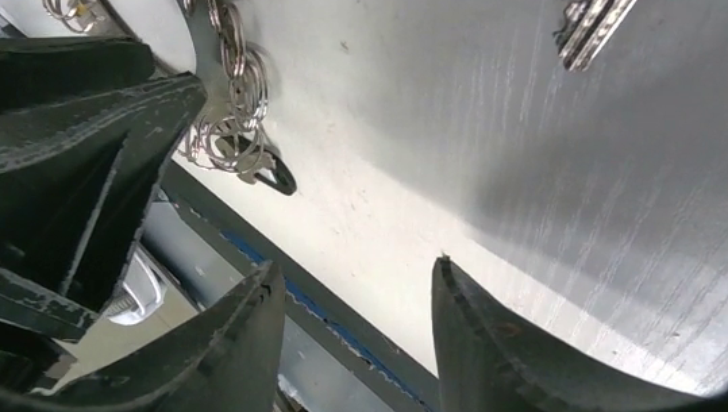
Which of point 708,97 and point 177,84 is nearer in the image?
point 708,97

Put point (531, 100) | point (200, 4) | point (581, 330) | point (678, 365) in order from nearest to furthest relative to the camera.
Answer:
1. point (531, 100)
2. point (678, 365)
3. point (581, 330)
4. point (200, 4)

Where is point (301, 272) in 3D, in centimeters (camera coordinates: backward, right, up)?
(-32.7, -3.5, -3.7)

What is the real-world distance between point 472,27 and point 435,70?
17mm

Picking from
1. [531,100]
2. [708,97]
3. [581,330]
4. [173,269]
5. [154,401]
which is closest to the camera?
[154,401]

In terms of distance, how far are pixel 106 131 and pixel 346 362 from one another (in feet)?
0.985

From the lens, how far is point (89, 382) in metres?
0.074

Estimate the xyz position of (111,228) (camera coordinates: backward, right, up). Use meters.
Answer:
(-0.152, -0.066, -0.006)

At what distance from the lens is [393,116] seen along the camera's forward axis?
0.496 ft

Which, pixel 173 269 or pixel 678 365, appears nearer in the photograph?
pixel 678 365

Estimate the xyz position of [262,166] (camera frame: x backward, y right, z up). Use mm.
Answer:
(-237, -41, 16)

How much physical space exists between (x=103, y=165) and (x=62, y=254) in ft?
0.073

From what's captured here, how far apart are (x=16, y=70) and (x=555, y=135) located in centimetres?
12.8

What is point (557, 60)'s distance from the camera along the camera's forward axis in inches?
3.97

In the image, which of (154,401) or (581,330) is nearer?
(154,401)

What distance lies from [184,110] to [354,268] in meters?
0.117

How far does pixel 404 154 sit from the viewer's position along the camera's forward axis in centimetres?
16.0

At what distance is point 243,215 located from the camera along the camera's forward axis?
0.332 meters

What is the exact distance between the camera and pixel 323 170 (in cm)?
20.8

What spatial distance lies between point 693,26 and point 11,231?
12.9 cm

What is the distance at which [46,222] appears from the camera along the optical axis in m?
0.128

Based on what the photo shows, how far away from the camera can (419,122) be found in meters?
0.144

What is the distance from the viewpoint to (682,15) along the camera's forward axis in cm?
8.0
